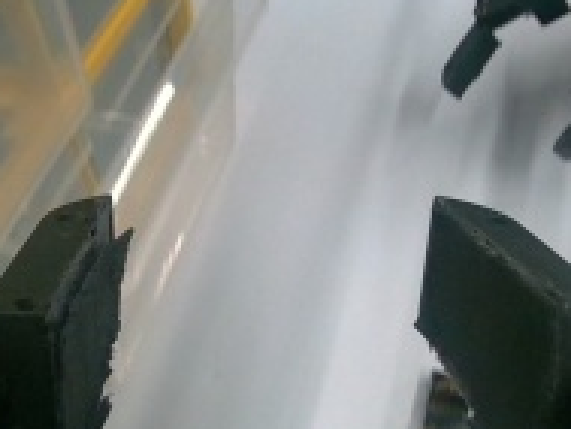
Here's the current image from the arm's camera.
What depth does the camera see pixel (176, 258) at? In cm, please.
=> 36.9 centimeters
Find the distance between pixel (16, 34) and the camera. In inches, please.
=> 9.1 inches
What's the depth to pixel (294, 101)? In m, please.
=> 0.450 meters
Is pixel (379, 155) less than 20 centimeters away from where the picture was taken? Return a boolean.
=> false
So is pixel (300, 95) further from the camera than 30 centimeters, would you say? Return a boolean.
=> true
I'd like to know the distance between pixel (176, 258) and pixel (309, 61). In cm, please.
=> 18.9 centimeters
